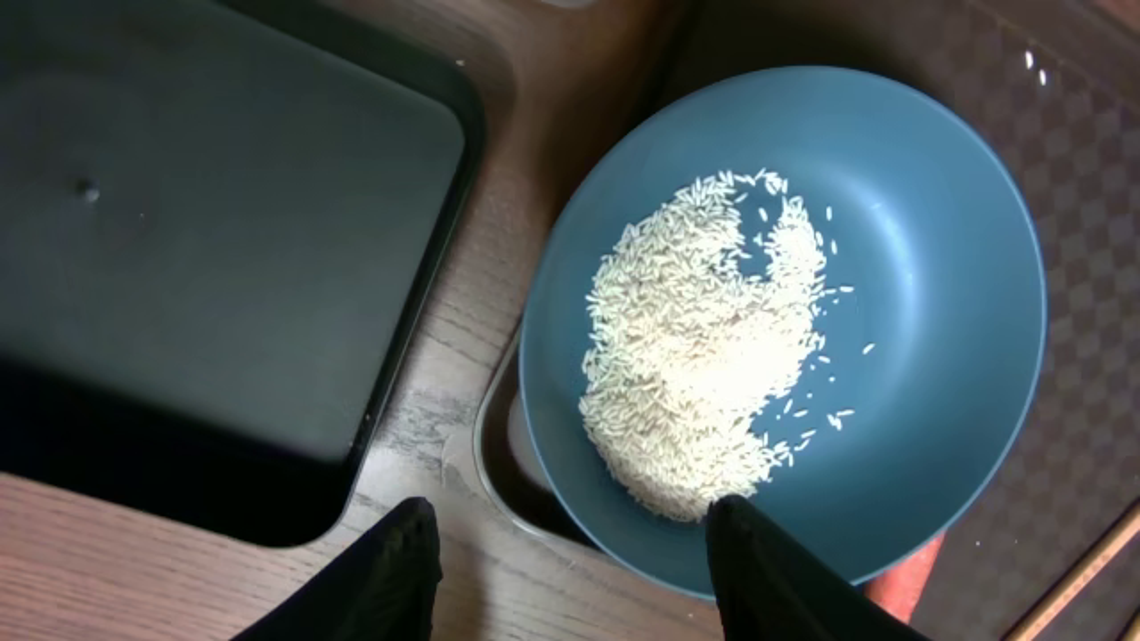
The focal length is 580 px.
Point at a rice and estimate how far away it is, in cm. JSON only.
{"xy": [702, 335], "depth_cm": 24.6}
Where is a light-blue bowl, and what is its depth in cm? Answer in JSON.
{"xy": [880, 159], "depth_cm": 22.4}
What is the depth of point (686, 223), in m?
0.238
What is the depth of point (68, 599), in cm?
24.7
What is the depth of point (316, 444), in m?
0.245
